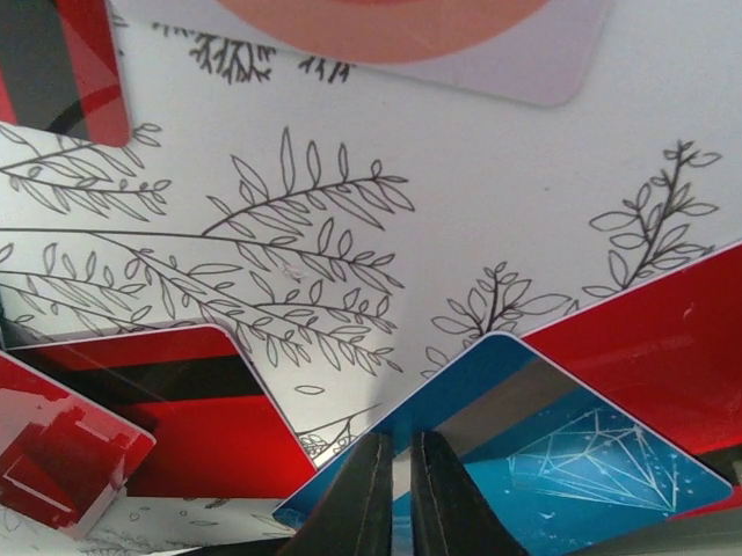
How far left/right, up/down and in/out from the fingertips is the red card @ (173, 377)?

left: 1.8 inches, up: 0.5 inches, forward: 0.2 inches

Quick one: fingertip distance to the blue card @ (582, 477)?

1.3 inches

